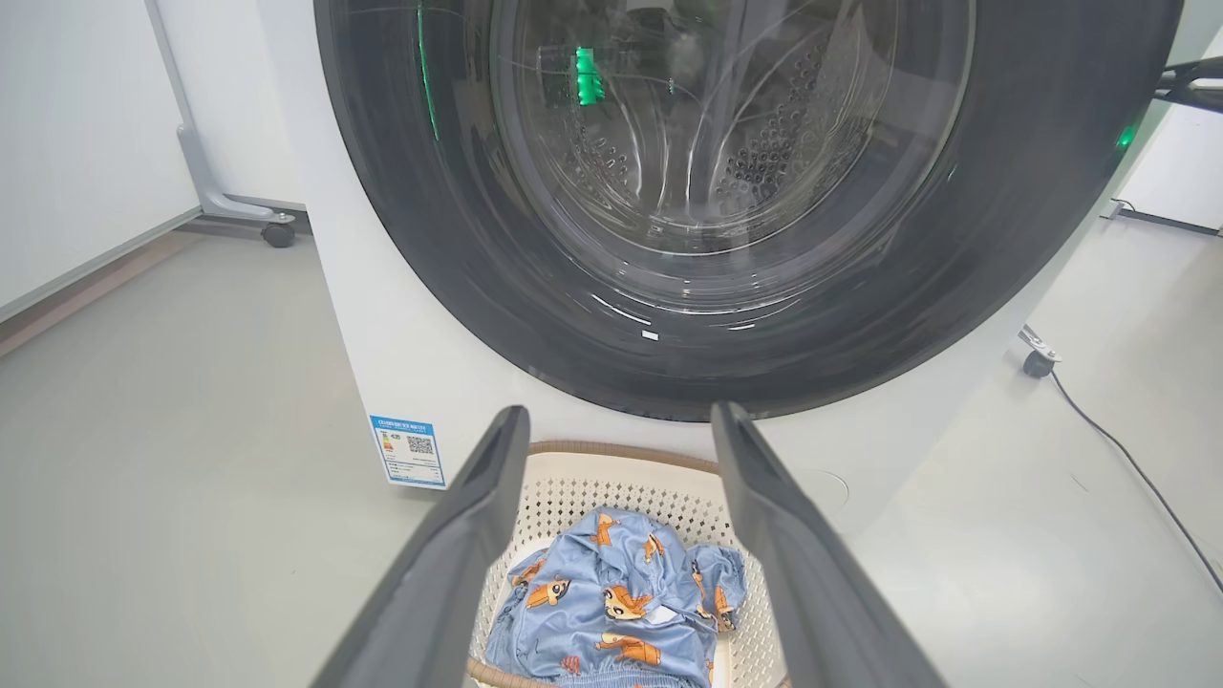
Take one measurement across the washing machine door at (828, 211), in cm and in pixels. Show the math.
Real size: about 46.9 cm
Edges: (375, 211), (1089, 211)
Size in the image = 1089 - 375 = 714 px
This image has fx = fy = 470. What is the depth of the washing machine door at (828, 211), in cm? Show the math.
Distance = focal length * real size / size in the image = 470 * 46.9 / 714 = 30.9 cm
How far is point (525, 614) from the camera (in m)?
0.423
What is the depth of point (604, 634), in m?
0.385
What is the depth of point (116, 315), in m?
0.782
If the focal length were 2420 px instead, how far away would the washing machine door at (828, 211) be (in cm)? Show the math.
Distance = focal length * real size / size in the image = 2420 * 46.9 / 714 = 159.0 cm
